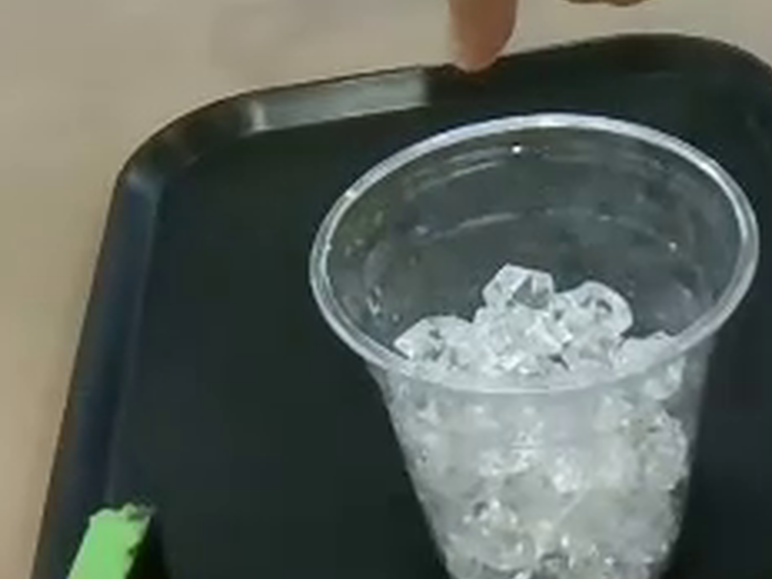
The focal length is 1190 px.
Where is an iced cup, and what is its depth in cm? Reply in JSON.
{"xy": [547, 474], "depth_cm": 23.9}
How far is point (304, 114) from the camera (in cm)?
49.9
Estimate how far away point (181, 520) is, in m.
0.327
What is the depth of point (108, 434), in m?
0.356
